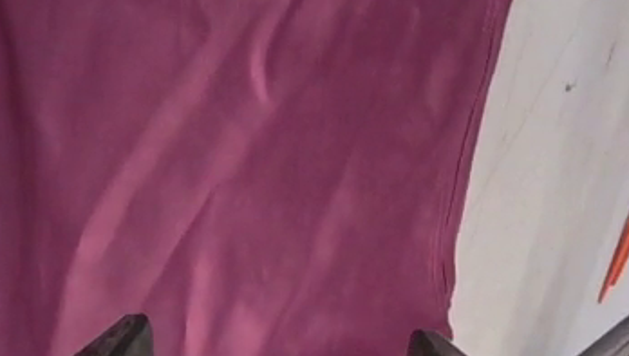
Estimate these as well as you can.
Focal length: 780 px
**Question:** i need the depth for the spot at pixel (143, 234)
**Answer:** 21.1 cm

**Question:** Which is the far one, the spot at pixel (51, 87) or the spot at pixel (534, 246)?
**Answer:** the spot at pixel (534, 246)

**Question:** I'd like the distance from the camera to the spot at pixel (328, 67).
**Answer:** 24.7 cm

